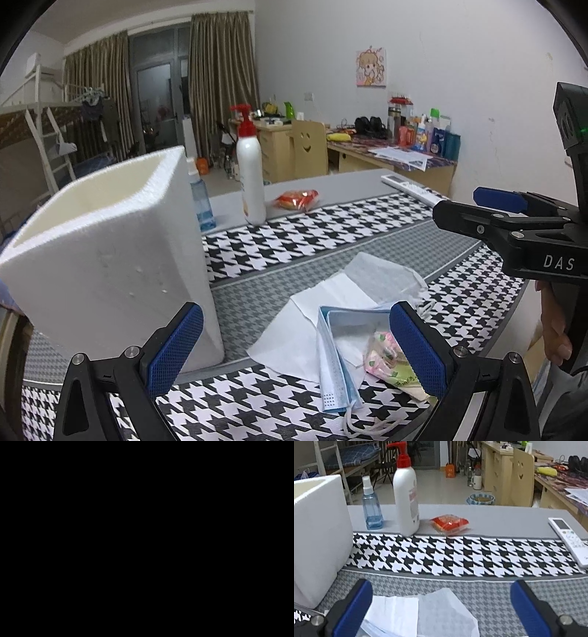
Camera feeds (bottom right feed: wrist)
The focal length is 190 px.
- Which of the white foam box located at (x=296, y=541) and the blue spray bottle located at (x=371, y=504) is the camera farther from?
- The blue spray bottle.
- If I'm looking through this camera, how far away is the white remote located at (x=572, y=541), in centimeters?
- 34.1 cm.
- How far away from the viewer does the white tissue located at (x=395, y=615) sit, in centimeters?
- 23.8 cm.
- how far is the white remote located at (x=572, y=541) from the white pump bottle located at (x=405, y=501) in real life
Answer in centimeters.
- 37.1 cm.
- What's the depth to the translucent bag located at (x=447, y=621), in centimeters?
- 23.0 cm.
